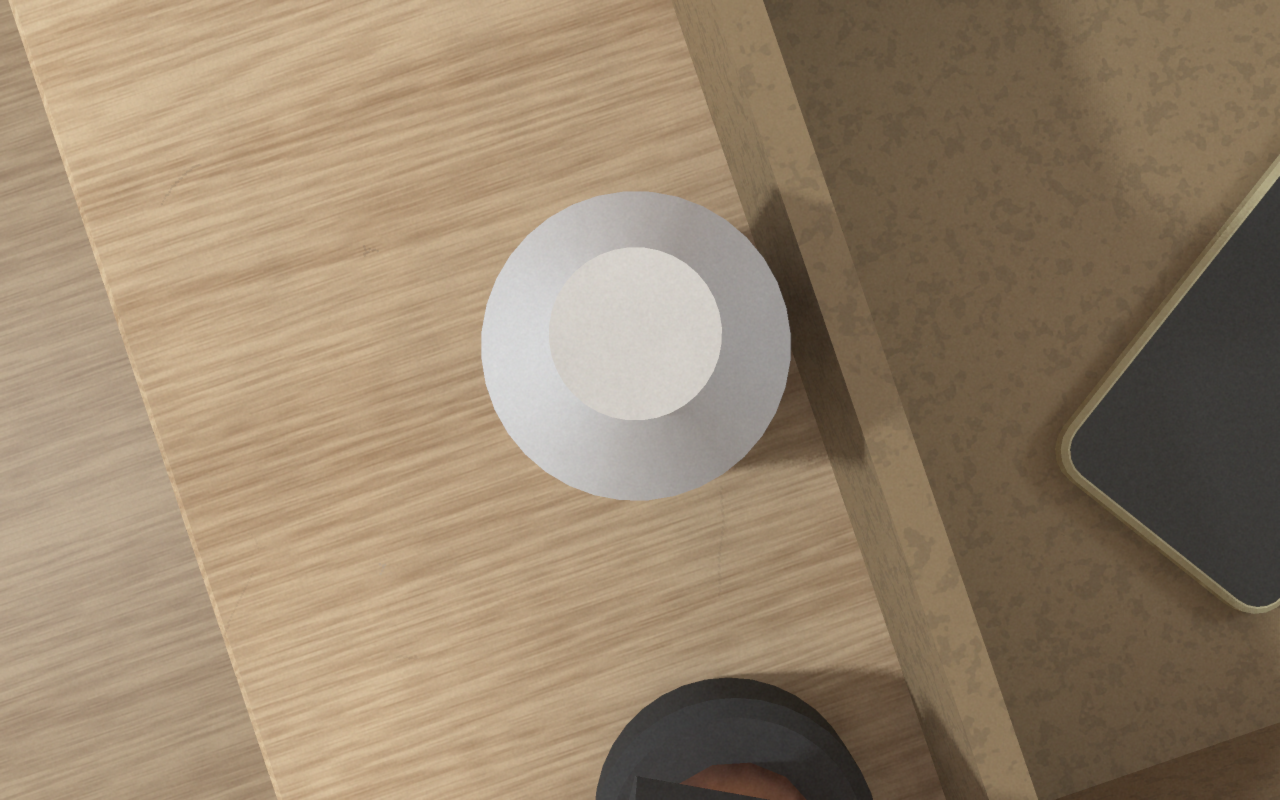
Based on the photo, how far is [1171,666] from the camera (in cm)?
37.5

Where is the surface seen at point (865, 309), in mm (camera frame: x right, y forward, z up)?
(49, 304, 20)

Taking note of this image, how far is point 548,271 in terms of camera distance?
0.882 ft

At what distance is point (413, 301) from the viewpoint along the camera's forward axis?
379 millimetres

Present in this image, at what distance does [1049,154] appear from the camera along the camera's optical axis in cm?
37.7

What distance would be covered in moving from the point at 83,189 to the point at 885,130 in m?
0.219

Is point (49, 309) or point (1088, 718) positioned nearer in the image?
point (1088, 718)

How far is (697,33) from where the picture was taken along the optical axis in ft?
1.149

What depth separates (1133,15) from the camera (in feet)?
1.237

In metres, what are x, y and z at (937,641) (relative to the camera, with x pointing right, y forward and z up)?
(0.065, 0.304, -0.053)

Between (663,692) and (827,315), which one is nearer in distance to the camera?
(827,315)

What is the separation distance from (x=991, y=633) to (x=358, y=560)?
172mm

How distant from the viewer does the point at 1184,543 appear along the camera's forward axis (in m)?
0.367

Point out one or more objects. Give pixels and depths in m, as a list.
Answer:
- bottle (635, 345): 0.241 m

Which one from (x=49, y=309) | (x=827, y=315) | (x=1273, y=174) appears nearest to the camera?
(x=827, y=315)

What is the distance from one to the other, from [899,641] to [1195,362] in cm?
10.8

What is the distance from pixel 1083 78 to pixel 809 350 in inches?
4.46

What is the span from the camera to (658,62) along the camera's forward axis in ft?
1.247
